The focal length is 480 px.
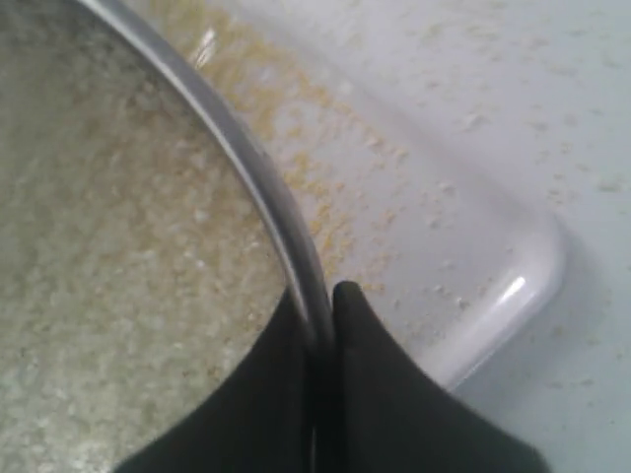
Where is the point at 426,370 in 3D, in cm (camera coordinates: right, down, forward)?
(4.8, 6.6, 21.0)

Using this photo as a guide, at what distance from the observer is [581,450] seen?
20.4cm

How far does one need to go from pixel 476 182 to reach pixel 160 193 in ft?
0.44

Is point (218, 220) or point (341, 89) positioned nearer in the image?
point (218, 220)

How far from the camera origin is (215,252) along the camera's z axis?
12.3 centimetres

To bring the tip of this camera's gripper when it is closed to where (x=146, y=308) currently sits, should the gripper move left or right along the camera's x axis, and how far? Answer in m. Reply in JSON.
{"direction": "left", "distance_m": 0.042}

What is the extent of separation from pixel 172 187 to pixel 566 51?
0.17 metres

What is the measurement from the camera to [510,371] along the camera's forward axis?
208 mm

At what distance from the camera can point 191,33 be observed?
0.708 feet

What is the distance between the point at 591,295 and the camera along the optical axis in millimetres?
202

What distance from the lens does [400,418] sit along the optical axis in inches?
2.82

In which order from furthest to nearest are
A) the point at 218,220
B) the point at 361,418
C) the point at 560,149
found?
the point at 560,149 > the point at 218,220 > the point at 361,418

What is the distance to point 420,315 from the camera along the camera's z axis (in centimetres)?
21.0

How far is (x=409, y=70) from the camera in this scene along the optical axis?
206mm

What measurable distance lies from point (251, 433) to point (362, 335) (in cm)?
3.5

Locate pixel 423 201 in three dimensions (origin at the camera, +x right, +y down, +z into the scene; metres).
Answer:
(0.047, -0.006, 0.207)

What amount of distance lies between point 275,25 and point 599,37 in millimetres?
133

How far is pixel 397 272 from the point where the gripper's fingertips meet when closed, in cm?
9.7

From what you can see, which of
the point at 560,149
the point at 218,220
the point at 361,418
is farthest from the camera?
the point at 560,149

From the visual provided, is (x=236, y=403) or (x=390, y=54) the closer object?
(x=236, y=403)

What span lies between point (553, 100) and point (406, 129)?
60 millimetres

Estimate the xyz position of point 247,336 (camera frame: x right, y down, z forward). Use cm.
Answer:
(-1.7, 3.1, 12.6)

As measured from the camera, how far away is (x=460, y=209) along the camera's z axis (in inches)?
8.08

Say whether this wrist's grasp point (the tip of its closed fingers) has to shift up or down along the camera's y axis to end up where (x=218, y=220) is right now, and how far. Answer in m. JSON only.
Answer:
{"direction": "up", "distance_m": 0.031}

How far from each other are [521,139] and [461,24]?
5.4 cm

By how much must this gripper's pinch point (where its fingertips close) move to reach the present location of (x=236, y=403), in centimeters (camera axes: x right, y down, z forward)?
(-1.1, -0.3, -4.6)
